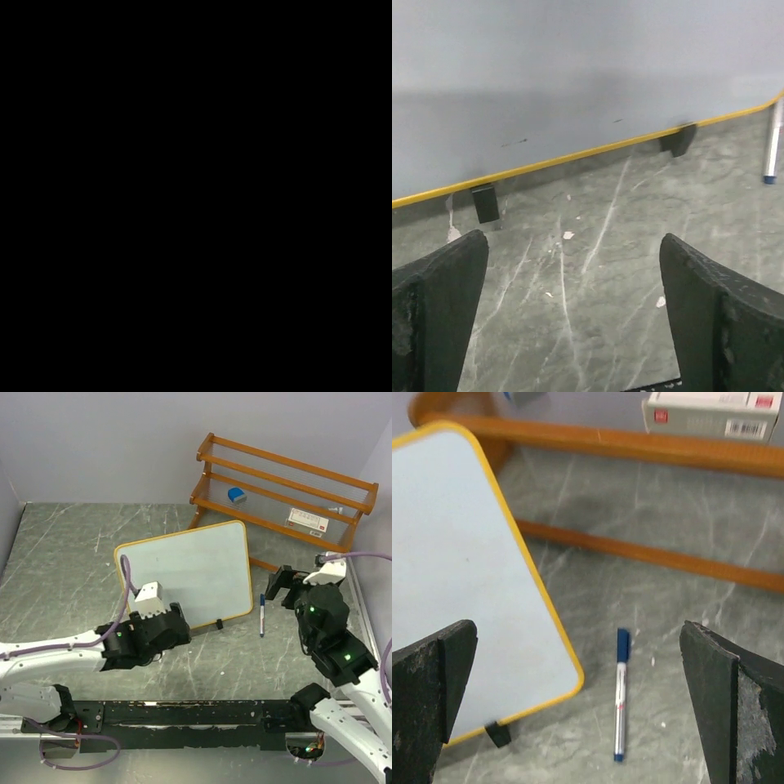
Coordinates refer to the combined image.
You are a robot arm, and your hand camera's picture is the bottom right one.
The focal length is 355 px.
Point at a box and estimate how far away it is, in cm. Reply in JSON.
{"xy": [712, 412], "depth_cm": 30.6}
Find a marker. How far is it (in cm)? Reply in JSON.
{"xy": [620, 694], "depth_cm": 38.1}
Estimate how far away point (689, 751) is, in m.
0.350
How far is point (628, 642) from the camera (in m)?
0.414
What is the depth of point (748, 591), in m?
0.417
